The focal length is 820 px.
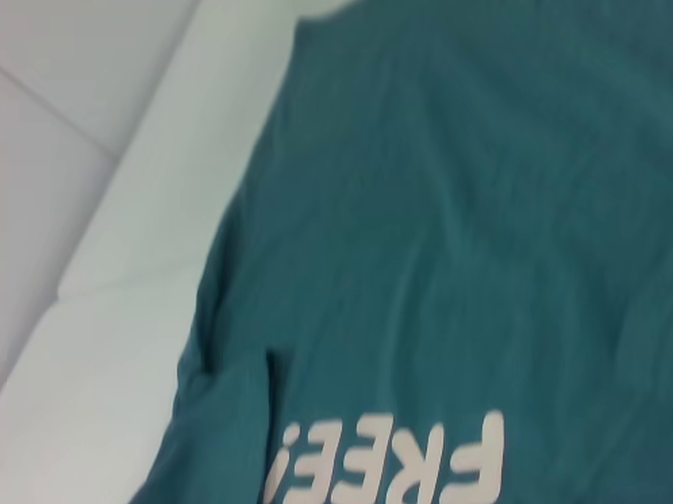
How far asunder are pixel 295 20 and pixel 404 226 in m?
0.437

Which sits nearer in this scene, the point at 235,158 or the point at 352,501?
the point at 352,501

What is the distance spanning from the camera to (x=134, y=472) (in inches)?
24.41

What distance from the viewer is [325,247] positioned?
601 millimetres

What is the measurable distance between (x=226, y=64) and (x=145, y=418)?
484mm

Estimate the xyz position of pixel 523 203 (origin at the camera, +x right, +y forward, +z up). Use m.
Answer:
(0.109, 0.474, 0.028)

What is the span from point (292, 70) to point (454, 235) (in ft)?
1.233

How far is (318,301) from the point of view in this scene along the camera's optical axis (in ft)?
1.868

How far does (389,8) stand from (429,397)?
419 mm

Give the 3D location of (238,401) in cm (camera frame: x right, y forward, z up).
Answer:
(-6.7, 56.1, -10.2)

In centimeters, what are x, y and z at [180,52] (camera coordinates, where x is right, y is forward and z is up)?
(-21.6, 114.8, 27.7)

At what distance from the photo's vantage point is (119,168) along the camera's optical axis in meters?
1.054

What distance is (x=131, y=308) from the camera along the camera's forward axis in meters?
0.790

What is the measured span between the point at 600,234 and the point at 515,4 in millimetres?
247

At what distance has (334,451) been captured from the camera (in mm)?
473

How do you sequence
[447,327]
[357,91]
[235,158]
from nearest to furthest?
[447,327], [357,91], [235,158]

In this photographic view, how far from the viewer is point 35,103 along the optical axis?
3.320 feet

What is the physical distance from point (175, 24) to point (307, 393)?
0.795 m

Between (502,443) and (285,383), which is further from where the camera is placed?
(285,383)

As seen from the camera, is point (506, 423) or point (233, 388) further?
point (233, 388)

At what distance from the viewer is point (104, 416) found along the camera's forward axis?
2.315ft

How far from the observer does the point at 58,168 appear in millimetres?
1022

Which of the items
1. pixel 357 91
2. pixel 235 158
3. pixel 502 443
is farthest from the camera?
pixel 235 158
